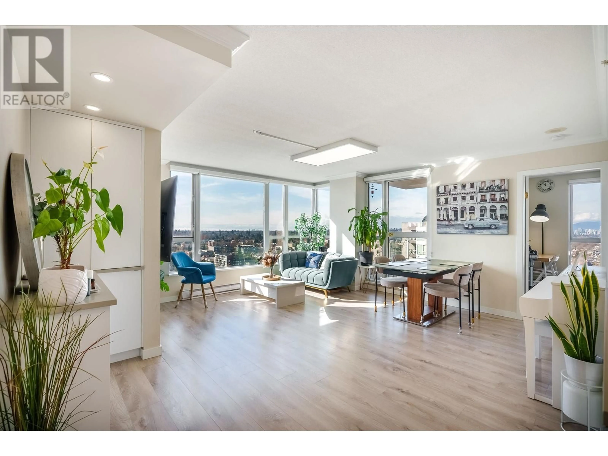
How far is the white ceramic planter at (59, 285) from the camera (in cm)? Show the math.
Edge pixels: (38, 286), (87, 286)
Actual span ≈ 24.7 cm
Span in pixels = 87 − 38 = 49 px
Focal length ≈ 290 px
Distance = focal length × actual span / span in pixels = 290 × 24.7 / 49 = 146.2 cm
